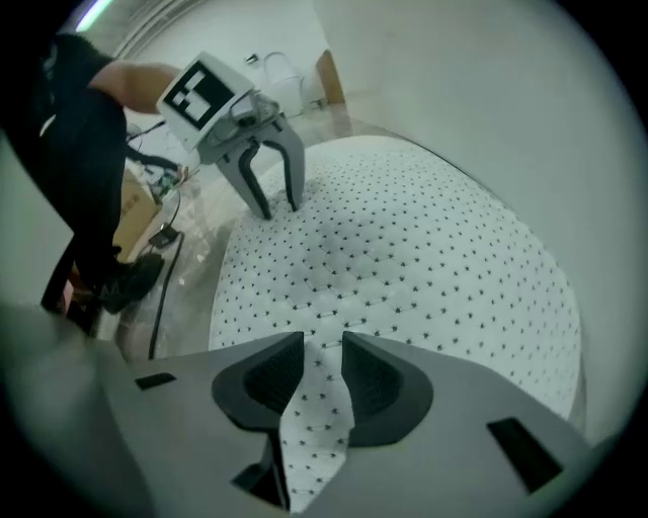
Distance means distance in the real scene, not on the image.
**Question:** distance pixel (x=450, y=262) and pixel (x=205, y=234)
**Answer:** Roughly 0.393 m

**Question:** distance pixel (x=395, y=207) and pixel (x=262, y=118)
**Answer:** Roughly 0.178 m

**Question:** distance pixel (x=291, y=328) and pixel (x=239, y=202)
**Answer:** Roughly 0.288 m

